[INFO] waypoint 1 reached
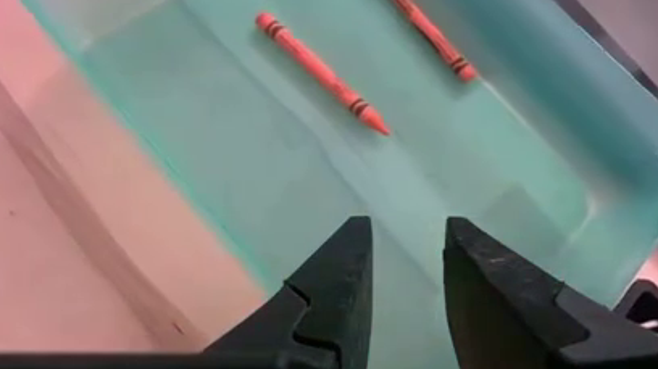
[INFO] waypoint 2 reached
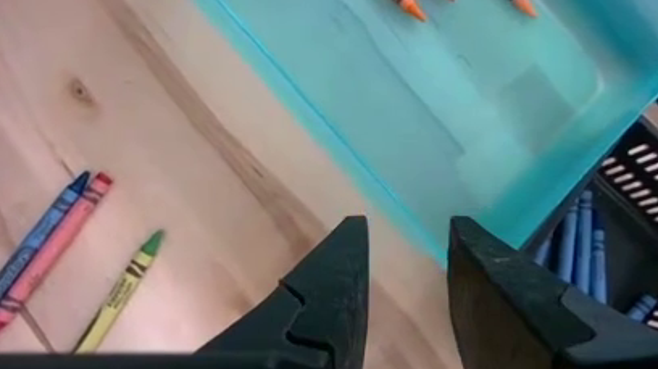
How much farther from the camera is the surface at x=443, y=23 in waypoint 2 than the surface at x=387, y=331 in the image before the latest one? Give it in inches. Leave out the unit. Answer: 2.8
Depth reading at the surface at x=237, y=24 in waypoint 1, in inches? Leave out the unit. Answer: 10.9
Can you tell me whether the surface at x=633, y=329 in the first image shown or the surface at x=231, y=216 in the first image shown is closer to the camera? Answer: surface at x=633, y=329 in the first image shown
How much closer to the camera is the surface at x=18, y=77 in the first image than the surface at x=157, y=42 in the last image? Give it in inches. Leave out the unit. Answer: 1.7
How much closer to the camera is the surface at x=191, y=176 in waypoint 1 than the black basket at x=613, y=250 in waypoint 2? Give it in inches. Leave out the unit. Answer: 2.2
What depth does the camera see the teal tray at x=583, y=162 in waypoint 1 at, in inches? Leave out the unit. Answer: 11.1
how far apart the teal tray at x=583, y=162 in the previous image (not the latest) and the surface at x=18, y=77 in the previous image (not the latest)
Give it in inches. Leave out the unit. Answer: 11.3
